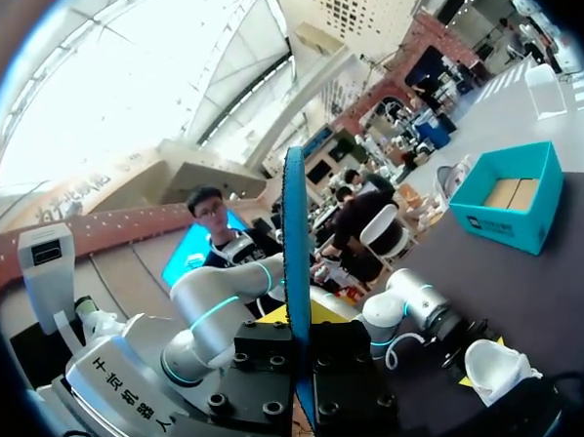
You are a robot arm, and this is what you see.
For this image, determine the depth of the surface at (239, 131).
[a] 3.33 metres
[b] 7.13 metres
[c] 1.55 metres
[b]
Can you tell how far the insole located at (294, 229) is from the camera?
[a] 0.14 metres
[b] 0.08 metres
[b]
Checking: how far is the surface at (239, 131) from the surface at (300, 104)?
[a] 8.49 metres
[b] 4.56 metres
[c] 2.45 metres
[c]
